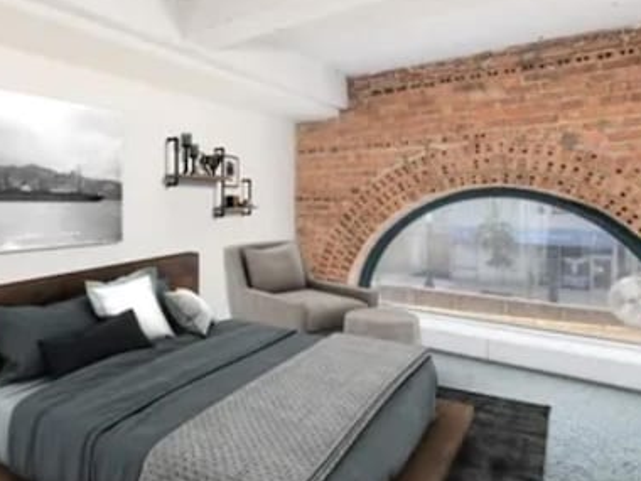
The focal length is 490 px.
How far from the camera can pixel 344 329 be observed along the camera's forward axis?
3.94m

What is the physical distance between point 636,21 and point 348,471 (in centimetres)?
367

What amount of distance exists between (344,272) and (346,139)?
1.34 metres

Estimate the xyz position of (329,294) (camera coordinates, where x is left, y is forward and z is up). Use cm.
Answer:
(-5, 449, -47)

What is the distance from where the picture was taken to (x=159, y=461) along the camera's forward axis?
1617 millimetres

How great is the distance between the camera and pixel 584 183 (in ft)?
13.5

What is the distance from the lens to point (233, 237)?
4.46m

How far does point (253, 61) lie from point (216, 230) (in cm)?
149

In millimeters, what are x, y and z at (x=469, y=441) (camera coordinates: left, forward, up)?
(-794, 3026, -1109)

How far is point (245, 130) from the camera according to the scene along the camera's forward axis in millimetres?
4517

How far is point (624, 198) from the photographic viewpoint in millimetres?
4010

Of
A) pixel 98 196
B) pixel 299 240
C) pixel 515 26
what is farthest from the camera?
pixel 299 240

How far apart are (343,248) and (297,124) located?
4.65ft

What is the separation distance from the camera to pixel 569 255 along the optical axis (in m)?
4.57

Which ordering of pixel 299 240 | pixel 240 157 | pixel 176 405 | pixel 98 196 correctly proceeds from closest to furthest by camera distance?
pixel 176 405 → pixel 98 196 → pixel 240 157 → pixel 299 240

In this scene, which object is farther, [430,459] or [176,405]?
[430,459]

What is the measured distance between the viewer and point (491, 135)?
440 centimetres

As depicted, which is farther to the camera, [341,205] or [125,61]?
[341,205]

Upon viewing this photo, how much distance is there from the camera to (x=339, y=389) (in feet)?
7.44

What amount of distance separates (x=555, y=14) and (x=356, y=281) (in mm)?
2845

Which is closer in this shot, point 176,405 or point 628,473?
point 176,405

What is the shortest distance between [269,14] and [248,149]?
2.05 m

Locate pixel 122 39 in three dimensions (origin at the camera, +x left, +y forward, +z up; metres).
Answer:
(1.09, 2.51, 1.10)
